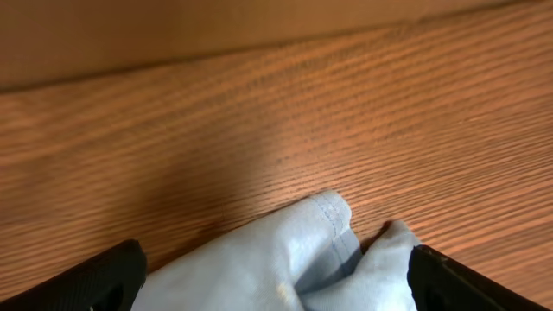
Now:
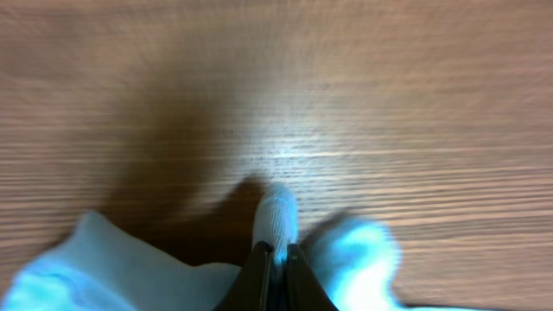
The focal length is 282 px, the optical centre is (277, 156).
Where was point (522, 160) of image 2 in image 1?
[484, 180]
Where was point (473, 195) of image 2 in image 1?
[450, 226]
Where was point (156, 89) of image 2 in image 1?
[133, 205]
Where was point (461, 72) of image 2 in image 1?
[399, 117]
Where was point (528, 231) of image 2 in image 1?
[518, 247]
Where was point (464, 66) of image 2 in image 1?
[400, 112]
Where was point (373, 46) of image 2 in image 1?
[314, 118]
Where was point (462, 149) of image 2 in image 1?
[424, 185]
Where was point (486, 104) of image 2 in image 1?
[432, 139]
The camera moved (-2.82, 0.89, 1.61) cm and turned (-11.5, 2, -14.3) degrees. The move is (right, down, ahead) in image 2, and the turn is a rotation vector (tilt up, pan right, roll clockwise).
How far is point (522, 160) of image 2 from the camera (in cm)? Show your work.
Same point in image 1: (484, 180)
Lens distortion: small
Without the rotation = (484, 180) rotated by (11.5, -2, 14.3) degrees = (462, 171)
Shift in x = 462 - 522 = -60 px
Pixels from centre = 462 - 277 = 185 px
Depth = (focal length * move right - pixels from centre * move ahead) / shift = (282 * (-2.82) - 185 * 1.61) / (-60) = (-795.24 - 297.85) / (-60) = -1093.09 / (-60) = 18.2 cm
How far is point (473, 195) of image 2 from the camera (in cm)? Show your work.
Same point in image 1: (450, 226)
Lens distortion: small
Without the rotation = (450, 226) rotated by (11.5, -2, 14.3) degrees = (416, 204)
Shift in x = 416 - 473 = -57 px
Pixels from centre = 416 - 277 = 139 px
Depth = (focal length * move right - pixels from centre * move ahead) / shift = (282 * (-2.82) - 139 * 1.61) / (-57) = (-795.24 - 223.79) / (-57) = -1019.03 / (-57) = 17.9 cm
